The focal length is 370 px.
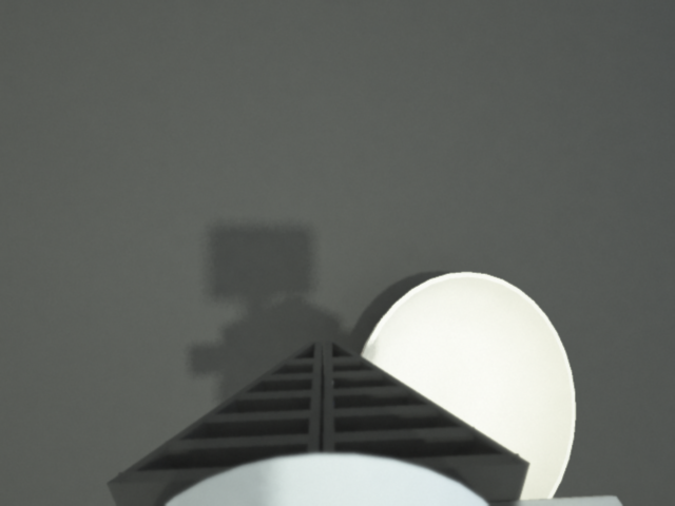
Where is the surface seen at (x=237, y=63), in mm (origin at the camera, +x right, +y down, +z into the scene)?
(-70, -134, 263)

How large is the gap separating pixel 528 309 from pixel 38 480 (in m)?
0.31

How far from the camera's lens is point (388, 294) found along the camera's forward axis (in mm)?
278

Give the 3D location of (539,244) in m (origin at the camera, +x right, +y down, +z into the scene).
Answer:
(0.180, -0.008, 0.333)

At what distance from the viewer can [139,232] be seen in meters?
0.23

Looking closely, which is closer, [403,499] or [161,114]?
[403,499]

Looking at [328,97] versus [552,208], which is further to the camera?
[552,208]

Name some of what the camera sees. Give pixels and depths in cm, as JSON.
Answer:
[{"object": "bowl", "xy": [485, 367], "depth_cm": 29.0}]

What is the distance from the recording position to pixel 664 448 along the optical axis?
1.147 feet

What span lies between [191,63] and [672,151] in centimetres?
49.7

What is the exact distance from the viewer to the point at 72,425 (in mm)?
205

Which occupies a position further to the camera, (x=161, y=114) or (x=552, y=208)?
(x=552, y=208)

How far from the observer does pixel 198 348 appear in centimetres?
23.1

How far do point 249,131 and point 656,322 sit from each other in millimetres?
421

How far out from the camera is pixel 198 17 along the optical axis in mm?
259

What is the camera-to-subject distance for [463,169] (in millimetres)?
316

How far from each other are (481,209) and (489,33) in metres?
0.17

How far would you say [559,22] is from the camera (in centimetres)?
38.1
